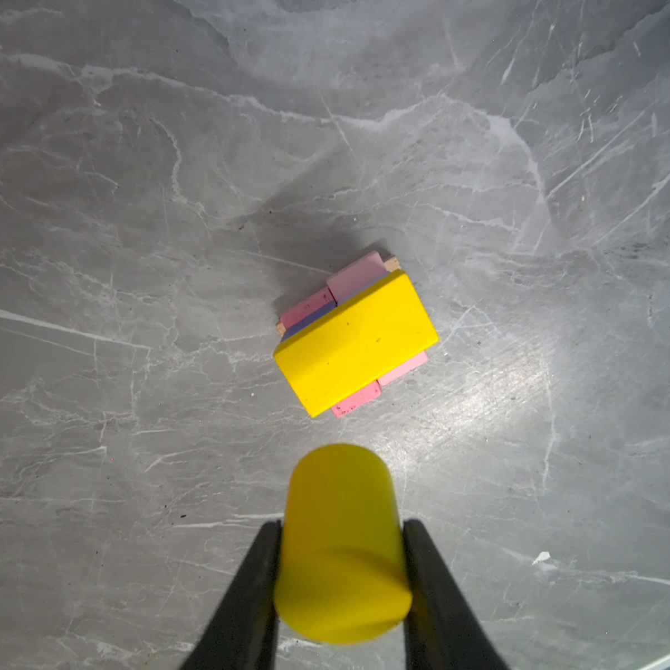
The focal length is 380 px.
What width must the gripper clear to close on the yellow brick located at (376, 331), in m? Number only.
0.031
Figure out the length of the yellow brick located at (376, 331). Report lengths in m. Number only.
0.059
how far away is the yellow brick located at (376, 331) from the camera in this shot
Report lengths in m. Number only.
0.146
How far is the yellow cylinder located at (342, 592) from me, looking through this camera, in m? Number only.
0.076
